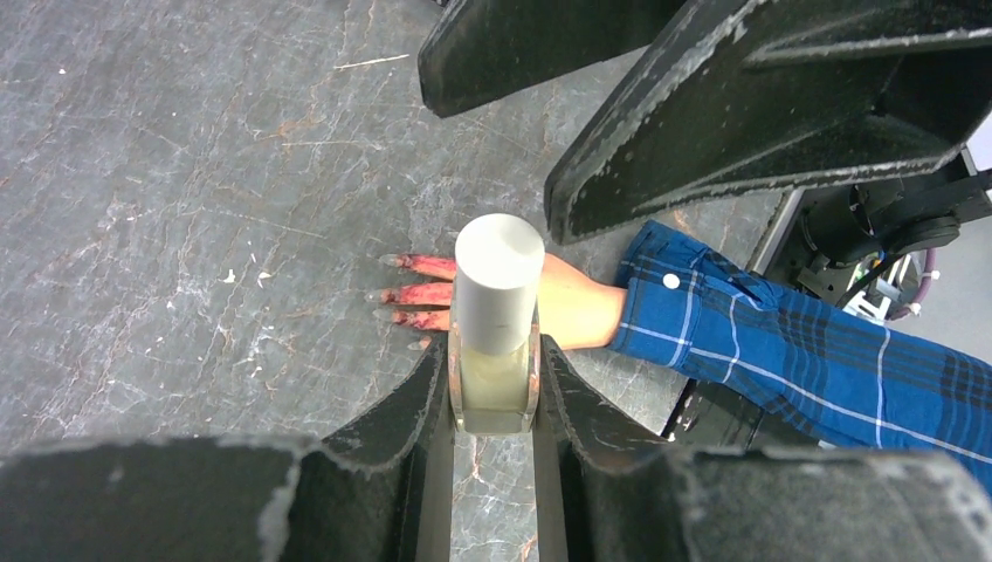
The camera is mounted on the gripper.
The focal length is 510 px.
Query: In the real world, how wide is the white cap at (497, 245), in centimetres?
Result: Maybe 1.5 centimetres.
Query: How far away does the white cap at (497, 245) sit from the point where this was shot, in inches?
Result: Depth: 3.4 inches.
